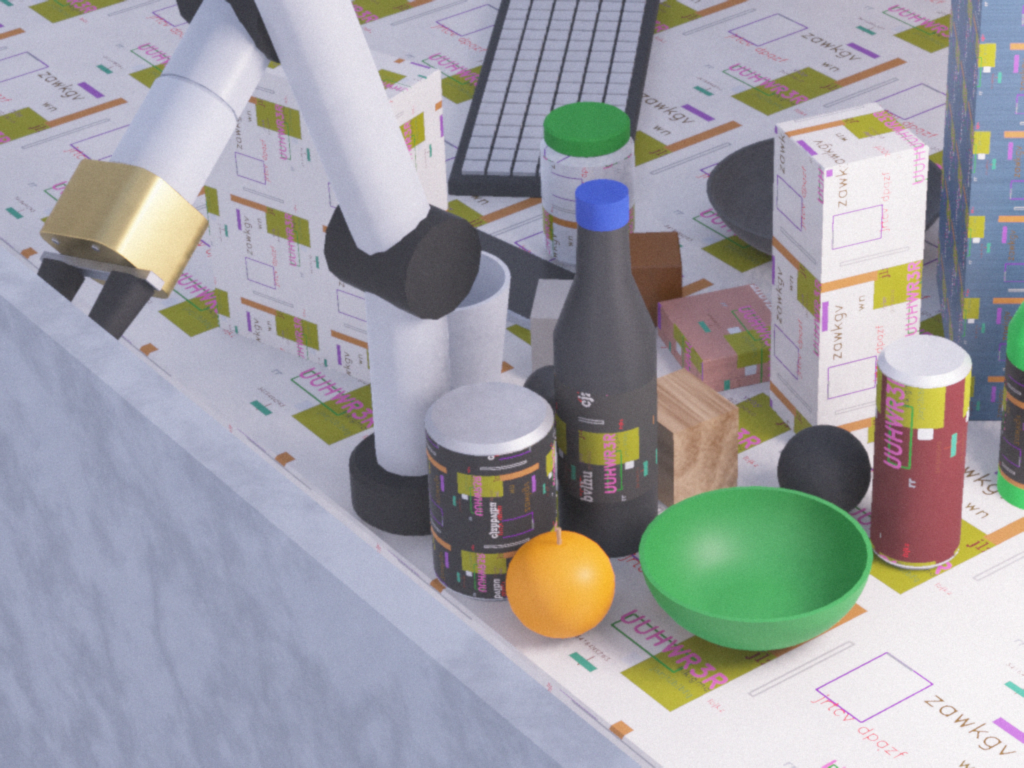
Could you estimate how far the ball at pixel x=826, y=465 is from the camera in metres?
Measured from the camera, the ball at pixel x=826, y=465 is 1.64 m away.

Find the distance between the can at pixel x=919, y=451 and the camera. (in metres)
Relative to the camera, the can at pixel x=919, y=451 sits at a depth of 1.58 m.

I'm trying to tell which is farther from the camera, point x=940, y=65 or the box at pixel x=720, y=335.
Ranking point x=940, y=65 and the box at pixel x=720, y=335 by depth, the farther comes out as point x=940, y=65.

